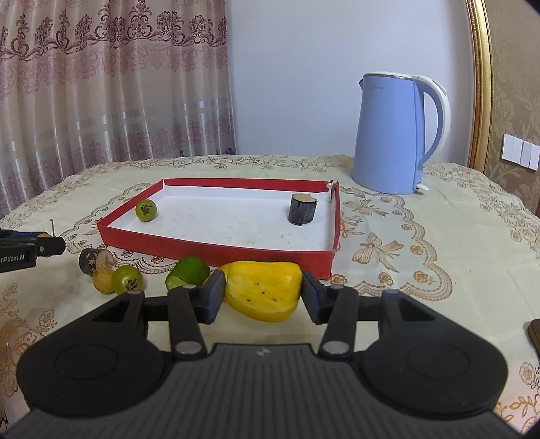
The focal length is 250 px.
Q: Kindly provide the distance between the green tomato at x=127, y=279 and the spot at x=418, y=312.
A: ~236 millimetres
Q: Tell me which of the blue kettle at x=398, y=135 and the small orange fruit at x=102, y=283 sits nearer to the lens.
A: the small orange fruit
Q: Which of the green tomato at x=127, y=279 and the spot at x=353, y=125 is at the greater distance from the camera?
A: the spot at x=353, y=125
